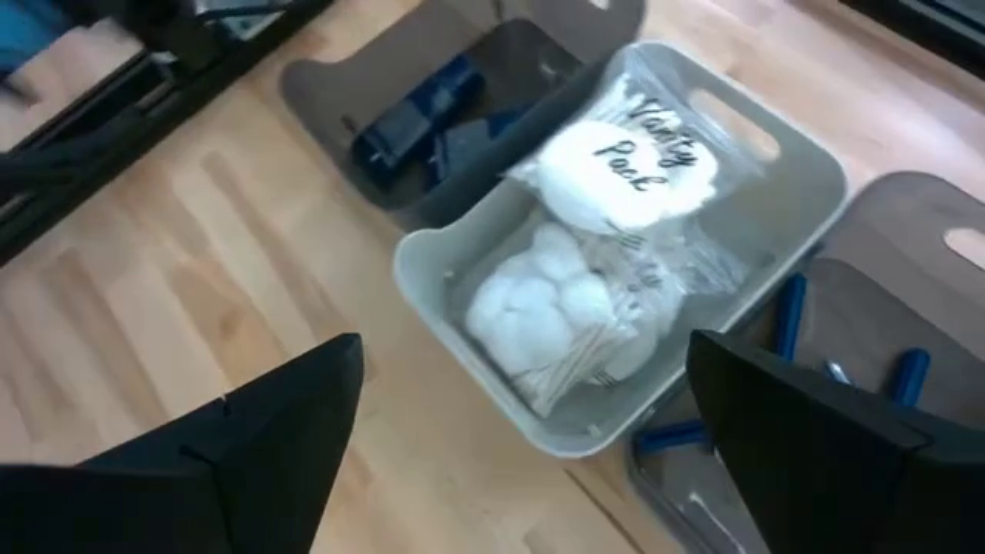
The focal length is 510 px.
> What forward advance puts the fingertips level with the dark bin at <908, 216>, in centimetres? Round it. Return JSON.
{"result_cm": 14}
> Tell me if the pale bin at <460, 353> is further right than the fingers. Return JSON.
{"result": false}
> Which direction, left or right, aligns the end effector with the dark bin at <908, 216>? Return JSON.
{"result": "right"}
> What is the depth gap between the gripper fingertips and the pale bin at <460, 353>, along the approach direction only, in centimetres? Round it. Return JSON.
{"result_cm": 11}
